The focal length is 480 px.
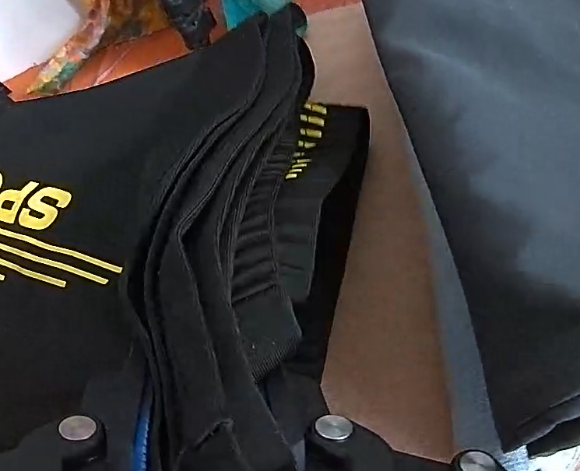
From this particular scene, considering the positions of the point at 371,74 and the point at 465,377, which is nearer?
the point at 465,377

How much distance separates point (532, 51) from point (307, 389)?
13.4 cm

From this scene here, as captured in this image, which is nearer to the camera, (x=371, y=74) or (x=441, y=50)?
(x=441, y=50)

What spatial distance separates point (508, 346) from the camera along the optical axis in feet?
0.339

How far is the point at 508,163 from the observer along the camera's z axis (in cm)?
12.3

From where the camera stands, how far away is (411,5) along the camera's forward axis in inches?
6.65

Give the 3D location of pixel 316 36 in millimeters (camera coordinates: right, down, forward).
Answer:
(20, -121, 279)

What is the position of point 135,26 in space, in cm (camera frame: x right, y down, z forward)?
(-11.5, -16.5, 33.6)

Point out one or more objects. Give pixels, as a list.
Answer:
- black pants (8, 281)

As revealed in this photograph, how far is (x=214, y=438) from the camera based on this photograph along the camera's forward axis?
82mm

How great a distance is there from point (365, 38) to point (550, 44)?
0.143 metres

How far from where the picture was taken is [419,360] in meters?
0.164

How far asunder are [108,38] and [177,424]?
332 mm

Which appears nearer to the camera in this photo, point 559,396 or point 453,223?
point 559,396

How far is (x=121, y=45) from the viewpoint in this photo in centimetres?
33.3

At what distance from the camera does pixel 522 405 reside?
0.095 meters

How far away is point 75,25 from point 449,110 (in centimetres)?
34.0

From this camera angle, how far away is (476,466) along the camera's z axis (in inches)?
2.82
